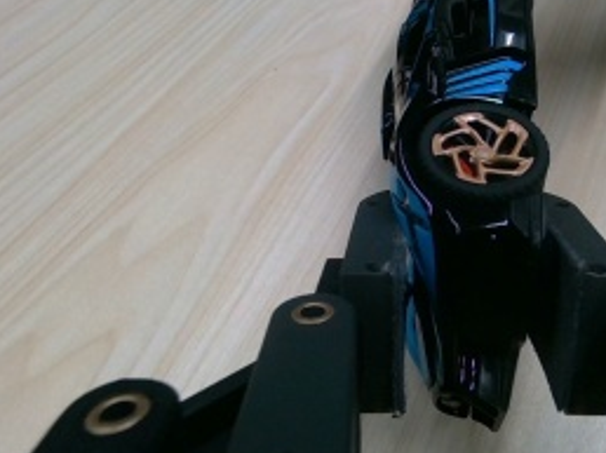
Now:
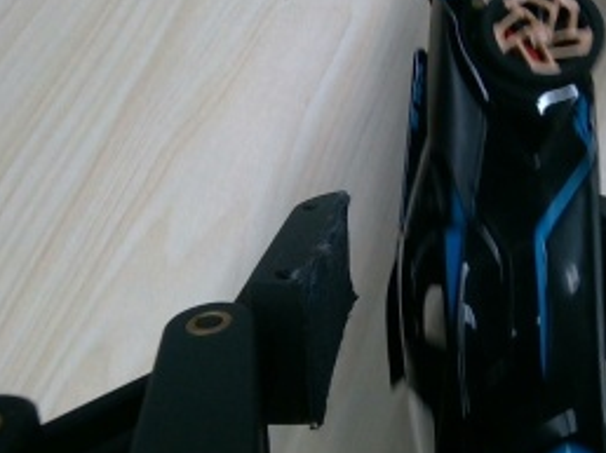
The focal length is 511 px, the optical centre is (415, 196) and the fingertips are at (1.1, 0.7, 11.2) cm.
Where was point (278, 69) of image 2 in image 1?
[259, 116]
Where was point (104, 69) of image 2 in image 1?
[109, 112]
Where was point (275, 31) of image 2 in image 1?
[262, 91]
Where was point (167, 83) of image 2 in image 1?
[161, 124]
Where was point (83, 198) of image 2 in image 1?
[57, 207]
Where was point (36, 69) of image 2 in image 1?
[50, 111]
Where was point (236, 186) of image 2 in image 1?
[200, 202]
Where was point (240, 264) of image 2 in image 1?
[189, 268]
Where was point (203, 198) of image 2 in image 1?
[168, 211]
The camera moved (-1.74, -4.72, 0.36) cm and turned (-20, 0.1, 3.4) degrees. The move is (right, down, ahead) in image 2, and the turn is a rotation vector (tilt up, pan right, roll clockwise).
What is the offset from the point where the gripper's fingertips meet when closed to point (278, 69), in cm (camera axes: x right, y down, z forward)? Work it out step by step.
Match in image 1: (259, 116)
Lens distortion: small
With the camera's turn undone = (259, 116) rotated by (20, -0.1, -3.4) degrees = (228, -75)
Parallax in y = -75 - 69 = -144 px
Pixels from centre = -75 - 196 = -271 px
Depth = (focal length * move down - pixels from centre * move ahead) / parallax = (511 * (-4.72) - (-271) * 0.36) / (-144) = (-2411.92 - (-97.56)) / (-144) = -2314.36 / (-144) = 16.1 cm
Right of the camera = (x - centre x) * depth / focal length = (278 - 415) * 16.1 / 511 = -4.3 cm
Down from the camera = (y - centre y) * depth / focal length = (69 - 196) * 16.1 / 511 = -4.0 cm
From the fingertips = (right, down, depth) - fingertips = (-4.3, -4.0, 16.1) - (1.1, 0.7, 11.2) = (-5.4, -4.7, 4.9) cm
Between the fingers? no
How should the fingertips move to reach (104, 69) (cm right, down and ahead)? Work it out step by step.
Match in image 1: (109, 112)
Lens distortion: small
With the camera's turn undone = (109, 112) rotated by (20, -0.1, -3.4) degrees = (59, -69)
Parallax in y = -69 - 69 = -138 px
Pixels from centre = -69 - 196 = -265 px
Depth = (focal length * move down - pixels from centre * move ahead) / parallax = (511 * (-4.72) - (-265) * 0.36) / (-138) = (-2411.92 - (-95.4)) / (-138) = -2316.52 / (-138) = 16.8 cm
Right of the camera = (x - centre x) * depth / focal length = (104 - 415) * 16.8 / 511 = -10.2 cm
Down from the camera = (y - centre y) * depth / focal length = (69 - 196) * 16.8 / 511 = -4.2 cm
From the fingertips = (right, down, depth) - fingertips = (-10.2, -4.2, 16.8) - (1.1, 0.7, 11.2) = (-11.3, -4.9, 5.6) cm
Between the fingers? no
